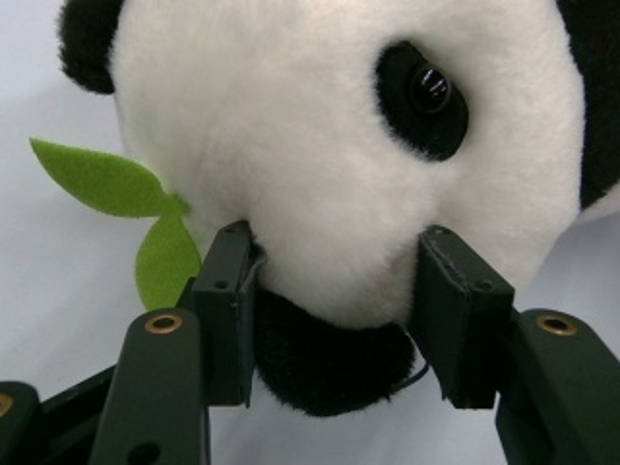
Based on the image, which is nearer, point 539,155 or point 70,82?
point 539,155

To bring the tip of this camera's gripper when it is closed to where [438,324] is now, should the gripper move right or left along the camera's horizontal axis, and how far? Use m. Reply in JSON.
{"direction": "right", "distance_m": 0.019}

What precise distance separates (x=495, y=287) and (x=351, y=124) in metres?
0.050

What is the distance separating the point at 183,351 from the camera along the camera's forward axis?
0.062 m

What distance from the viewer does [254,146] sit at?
104mm

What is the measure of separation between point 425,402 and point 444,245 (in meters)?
0.087

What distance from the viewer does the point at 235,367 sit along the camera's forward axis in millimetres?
75

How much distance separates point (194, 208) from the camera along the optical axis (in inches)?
4.57

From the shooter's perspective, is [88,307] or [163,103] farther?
[88,307]

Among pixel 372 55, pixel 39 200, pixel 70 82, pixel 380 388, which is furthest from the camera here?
pixel 70 82

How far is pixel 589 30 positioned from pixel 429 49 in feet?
0.132

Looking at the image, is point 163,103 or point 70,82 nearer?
point 163,103

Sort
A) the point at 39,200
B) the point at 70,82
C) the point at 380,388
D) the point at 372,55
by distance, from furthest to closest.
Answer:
the point at 70,82, the point at 39,200, the point at 380,388, the point at 372,55

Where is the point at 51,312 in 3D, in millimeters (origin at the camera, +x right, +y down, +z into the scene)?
(-81, 25, 129)

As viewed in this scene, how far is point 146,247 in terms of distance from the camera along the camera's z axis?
123 mm

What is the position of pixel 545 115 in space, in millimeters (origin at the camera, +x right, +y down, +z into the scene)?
(59, -30, 107)

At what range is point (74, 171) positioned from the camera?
106mm

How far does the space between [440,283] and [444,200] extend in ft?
0.079

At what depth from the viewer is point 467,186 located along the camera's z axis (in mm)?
105

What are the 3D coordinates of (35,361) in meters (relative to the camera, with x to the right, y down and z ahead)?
(-0.081, 0.038, 0.121)

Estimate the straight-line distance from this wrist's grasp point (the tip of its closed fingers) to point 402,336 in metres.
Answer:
0.032

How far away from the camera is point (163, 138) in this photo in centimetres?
11.4

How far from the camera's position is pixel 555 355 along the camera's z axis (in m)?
0.062

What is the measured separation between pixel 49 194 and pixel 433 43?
137 mm

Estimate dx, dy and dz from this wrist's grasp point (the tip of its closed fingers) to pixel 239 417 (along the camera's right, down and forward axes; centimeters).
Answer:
(-2.8, 5.0, 1.6)

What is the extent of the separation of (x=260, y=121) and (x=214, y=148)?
15mm

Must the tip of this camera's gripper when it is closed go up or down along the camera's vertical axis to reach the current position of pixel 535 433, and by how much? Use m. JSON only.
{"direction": "down", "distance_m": 0.024}
